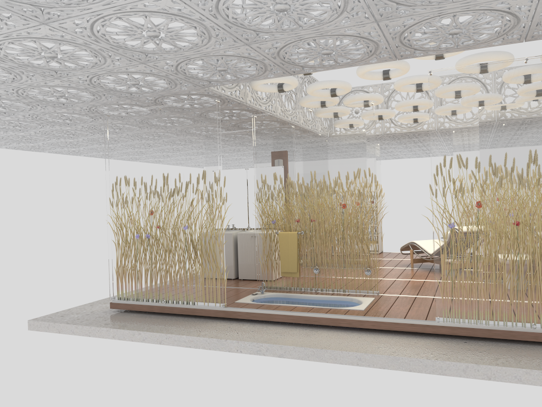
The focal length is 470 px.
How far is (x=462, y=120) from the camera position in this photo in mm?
4724

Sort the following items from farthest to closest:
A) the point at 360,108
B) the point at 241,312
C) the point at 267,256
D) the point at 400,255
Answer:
the point at 400,255 → the point at 267,256 → the point at 360,108 → the point at 241,312

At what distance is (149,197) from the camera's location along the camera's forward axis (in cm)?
625

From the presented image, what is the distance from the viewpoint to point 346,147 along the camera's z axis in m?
6.46

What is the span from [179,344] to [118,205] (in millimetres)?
2216

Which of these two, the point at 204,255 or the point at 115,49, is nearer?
the point at 115,49

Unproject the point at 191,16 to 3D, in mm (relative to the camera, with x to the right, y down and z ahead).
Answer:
(-634, -1489, 3735)

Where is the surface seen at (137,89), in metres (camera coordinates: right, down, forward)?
(-1.71, -1.46, 6.02)

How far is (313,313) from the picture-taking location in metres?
5.44

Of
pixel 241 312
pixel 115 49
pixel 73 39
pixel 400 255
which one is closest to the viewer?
pixel 73 39

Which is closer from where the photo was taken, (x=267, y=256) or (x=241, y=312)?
(x=241, y=312)

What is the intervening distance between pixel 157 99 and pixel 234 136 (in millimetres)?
2163

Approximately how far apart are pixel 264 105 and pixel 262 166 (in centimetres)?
139

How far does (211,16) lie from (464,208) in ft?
9.96

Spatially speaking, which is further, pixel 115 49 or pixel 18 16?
pixel 115 49

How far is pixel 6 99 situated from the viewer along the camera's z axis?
631 centimetres

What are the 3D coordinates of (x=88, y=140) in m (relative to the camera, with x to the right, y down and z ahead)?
(-4.04, -1.40, 10.40)

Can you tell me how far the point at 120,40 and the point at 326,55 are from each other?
2046 mm

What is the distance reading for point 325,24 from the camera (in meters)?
3.98

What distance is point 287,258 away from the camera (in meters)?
6.75

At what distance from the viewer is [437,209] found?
4832mm

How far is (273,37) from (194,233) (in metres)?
2.75

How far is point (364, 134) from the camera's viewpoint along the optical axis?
637 cm
